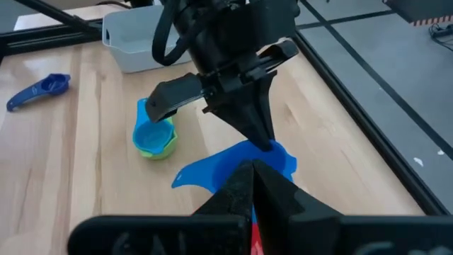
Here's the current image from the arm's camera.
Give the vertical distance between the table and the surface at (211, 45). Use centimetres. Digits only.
23.8
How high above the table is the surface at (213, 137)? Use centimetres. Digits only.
0.0
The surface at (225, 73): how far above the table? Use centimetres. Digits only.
22.4
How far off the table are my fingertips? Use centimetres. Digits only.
26.6
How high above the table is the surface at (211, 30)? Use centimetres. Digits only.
24.7
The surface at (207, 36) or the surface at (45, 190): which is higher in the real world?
surface at (207, 36)
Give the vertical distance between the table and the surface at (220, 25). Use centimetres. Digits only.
25.1
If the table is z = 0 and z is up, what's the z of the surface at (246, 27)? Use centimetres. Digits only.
26.2
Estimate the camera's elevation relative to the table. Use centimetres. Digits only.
36.7
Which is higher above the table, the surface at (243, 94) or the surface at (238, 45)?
surface at (238, 45)
